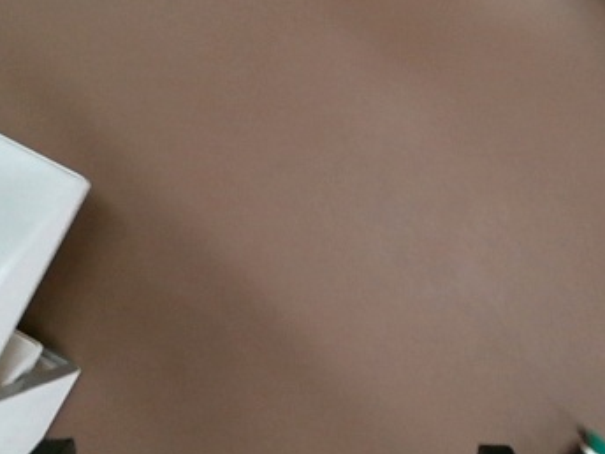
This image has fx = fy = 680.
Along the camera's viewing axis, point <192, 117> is sixty-one centimetres out.
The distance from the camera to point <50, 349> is sixty-one centimetres.
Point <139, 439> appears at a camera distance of sixty centimetres.
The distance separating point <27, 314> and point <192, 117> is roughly twenty-three centimetres.
